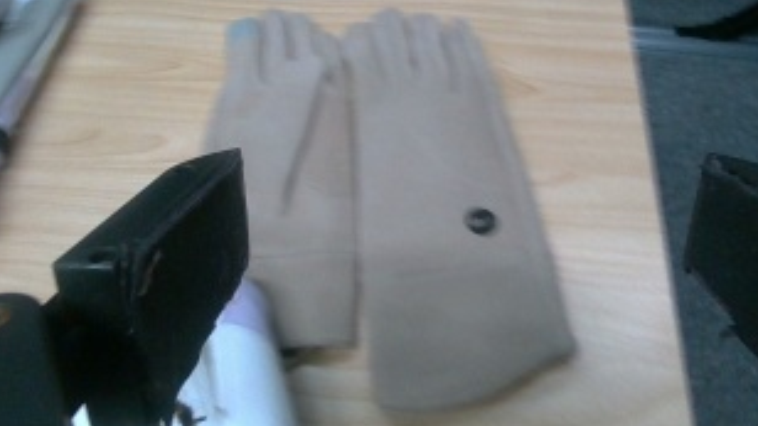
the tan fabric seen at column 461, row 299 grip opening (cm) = 8.4
